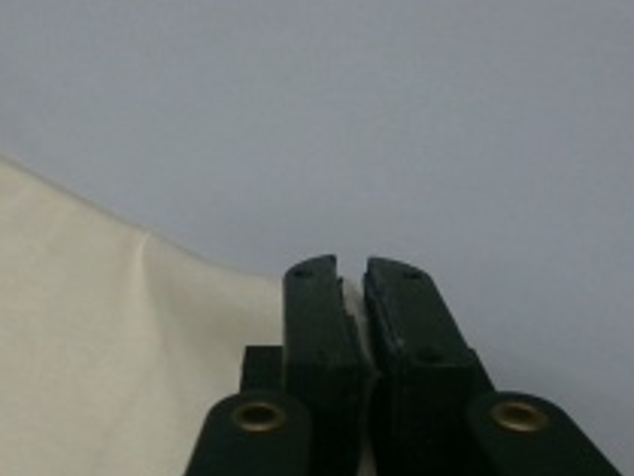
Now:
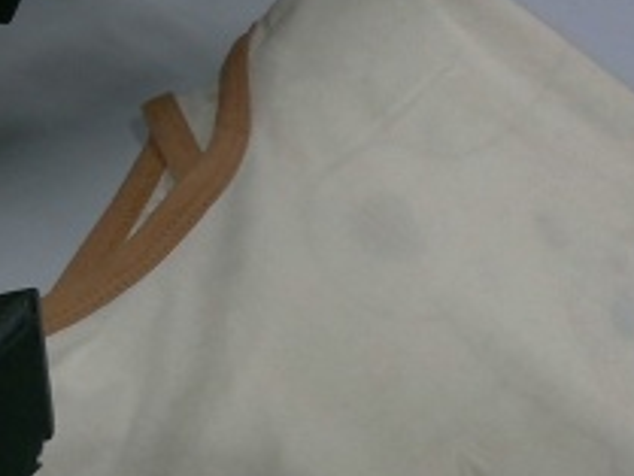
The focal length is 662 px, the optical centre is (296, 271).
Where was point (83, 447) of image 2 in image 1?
out of view
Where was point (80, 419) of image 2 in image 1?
out of view
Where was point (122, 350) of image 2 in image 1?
out of view
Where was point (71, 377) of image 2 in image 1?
out of view
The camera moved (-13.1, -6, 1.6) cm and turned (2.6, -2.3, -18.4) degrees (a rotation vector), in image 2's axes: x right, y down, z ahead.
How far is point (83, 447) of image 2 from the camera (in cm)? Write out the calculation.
Same point in image 1: out of view, so can't triangulate
Estimated depth: about 16.0 cm
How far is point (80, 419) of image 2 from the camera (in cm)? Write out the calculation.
Same point in image 1: out of view, so can't triangulate
Estimated depth: about 16.4 cm
